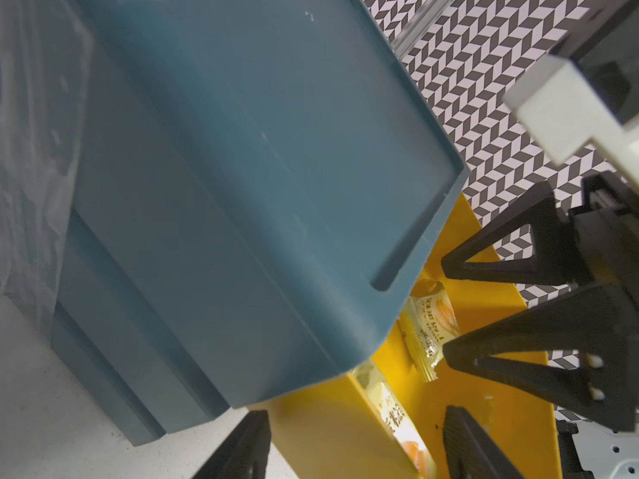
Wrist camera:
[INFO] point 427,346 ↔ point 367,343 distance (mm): 154
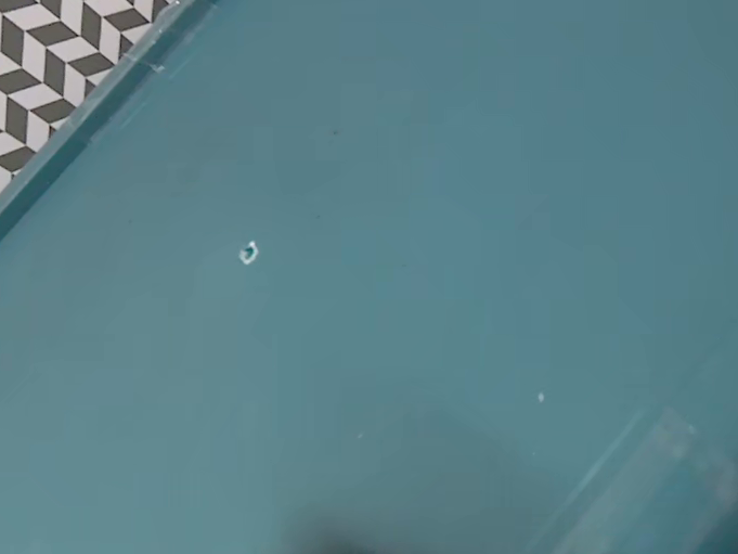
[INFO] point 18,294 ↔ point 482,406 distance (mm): 132
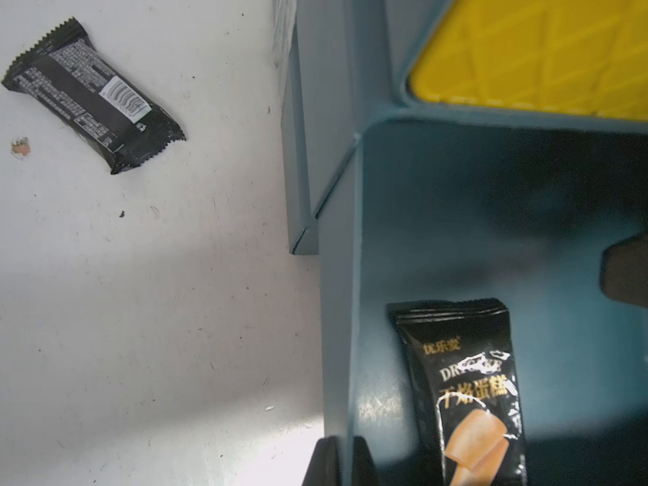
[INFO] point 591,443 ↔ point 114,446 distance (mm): 259
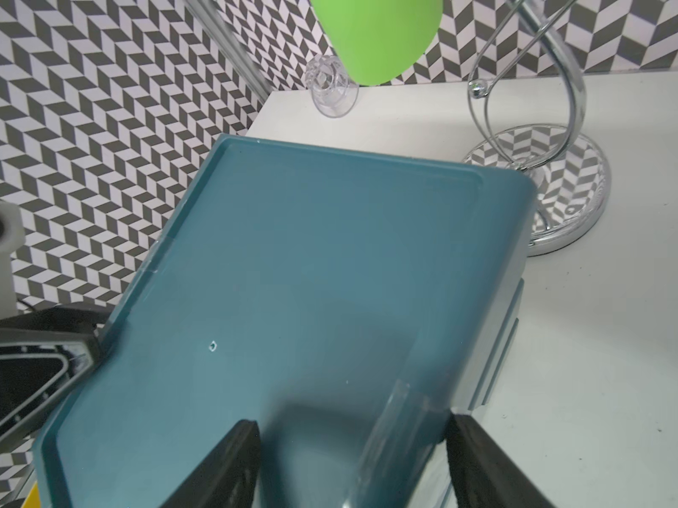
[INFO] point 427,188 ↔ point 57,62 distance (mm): 670
